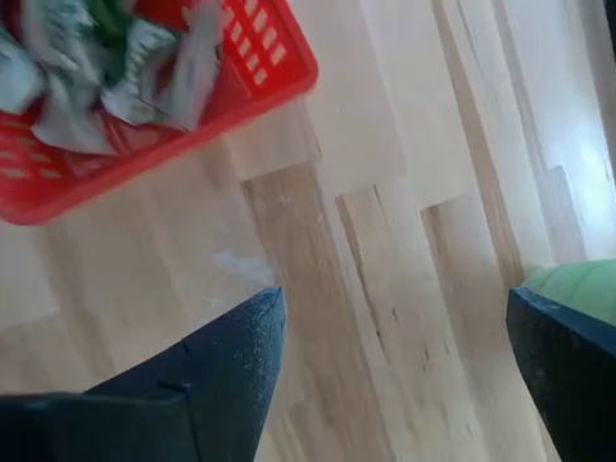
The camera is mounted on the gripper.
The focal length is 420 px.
Q1. Shift the hand to face the basket at [22, 193]: how much over and up or down? Round it. Say it as you would aloud.
A1. Left twelve centimetres and up two centimetres

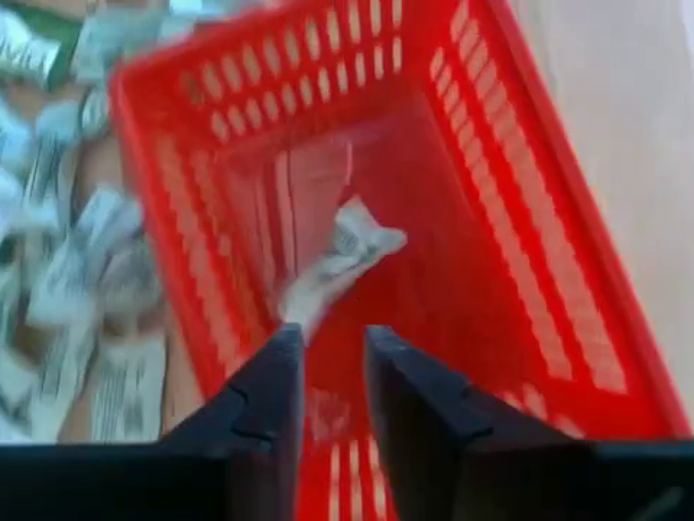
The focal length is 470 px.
Q2. Shift the hand to face the basket at [576, 291]: how much over and up or down? Round it. Say it as you would aloud.
A2. Right seven centimetres and up zero centimetres

